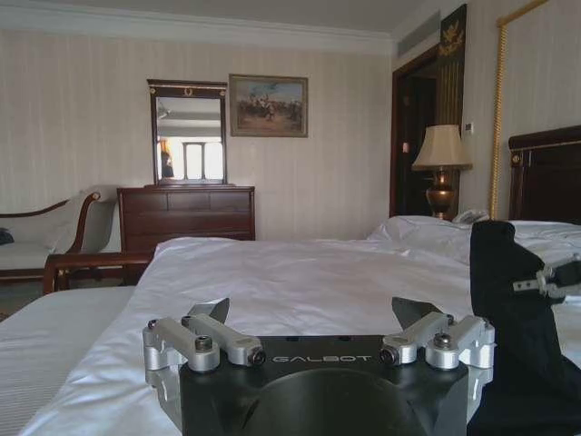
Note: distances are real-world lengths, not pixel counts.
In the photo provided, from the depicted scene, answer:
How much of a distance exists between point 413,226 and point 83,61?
3296mm

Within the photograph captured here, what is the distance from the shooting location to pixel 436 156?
8.507 ft

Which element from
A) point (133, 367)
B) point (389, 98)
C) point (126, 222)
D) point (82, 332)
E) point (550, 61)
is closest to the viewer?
point (133, 367)

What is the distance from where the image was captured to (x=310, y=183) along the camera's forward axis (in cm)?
381.7

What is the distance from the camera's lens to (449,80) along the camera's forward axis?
290.7cm

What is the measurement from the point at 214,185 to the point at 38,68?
1.88m

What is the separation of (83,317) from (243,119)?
9.028 feet

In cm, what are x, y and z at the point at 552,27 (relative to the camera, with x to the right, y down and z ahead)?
(148.3, -111.6, 203.9)

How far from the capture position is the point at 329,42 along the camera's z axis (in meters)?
3.71

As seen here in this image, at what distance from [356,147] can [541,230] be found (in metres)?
2.38

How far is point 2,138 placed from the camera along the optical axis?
3172 mm

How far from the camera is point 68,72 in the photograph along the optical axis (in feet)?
10.61

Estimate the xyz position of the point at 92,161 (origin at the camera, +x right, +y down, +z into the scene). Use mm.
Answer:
(-1884, -580, 3347)

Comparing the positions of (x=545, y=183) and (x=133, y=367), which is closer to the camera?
(x=133, y=367)

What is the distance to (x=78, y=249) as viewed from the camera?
2.72 metres

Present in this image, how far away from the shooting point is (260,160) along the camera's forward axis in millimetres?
3683

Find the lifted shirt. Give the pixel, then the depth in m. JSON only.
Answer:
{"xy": [509, 299], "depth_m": 0.423}

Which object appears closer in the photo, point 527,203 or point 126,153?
point 527,203
